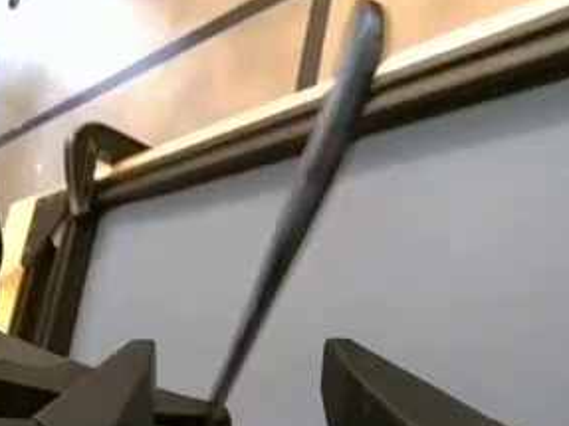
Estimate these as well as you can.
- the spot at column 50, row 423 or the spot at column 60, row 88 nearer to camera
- the spot at column 50, row 423
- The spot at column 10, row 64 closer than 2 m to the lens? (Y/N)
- N
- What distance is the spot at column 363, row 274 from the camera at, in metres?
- approximately 0.296 m
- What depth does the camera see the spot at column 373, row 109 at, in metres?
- approximately 0.311 m
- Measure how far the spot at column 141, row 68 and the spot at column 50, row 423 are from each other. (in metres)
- approximately 2.688 m
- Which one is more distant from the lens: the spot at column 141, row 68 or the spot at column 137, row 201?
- the spot at column 141, row 68
